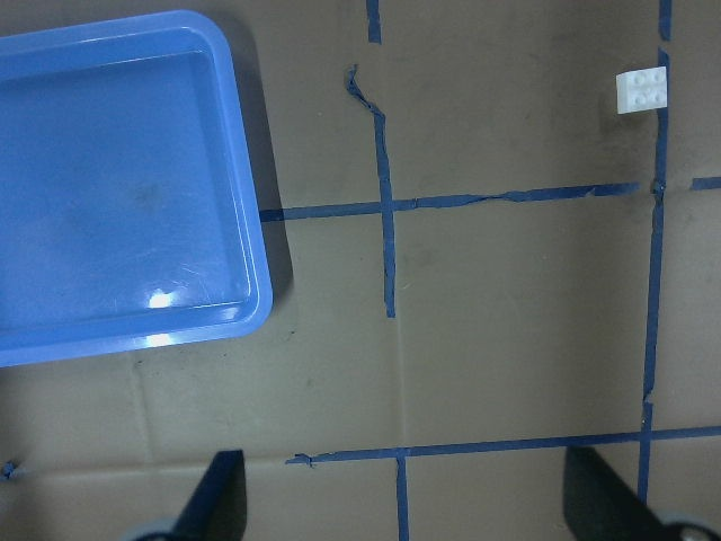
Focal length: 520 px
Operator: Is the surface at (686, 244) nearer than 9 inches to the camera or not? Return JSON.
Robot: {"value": false}
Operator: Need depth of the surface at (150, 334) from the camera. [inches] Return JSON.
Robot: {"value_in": 18.0}
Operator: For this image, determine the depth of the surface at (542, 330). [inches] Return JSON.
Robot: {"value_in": 19.1}
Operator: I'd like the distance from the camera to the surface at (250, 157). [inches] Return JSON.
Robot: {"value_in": 17.8}
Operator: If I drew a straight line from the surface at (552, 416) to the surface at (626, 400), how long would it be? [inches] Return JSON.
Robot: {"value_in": 2.8}
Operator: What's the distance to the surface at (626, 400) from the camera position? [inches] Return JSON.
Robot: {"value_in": 19.7}
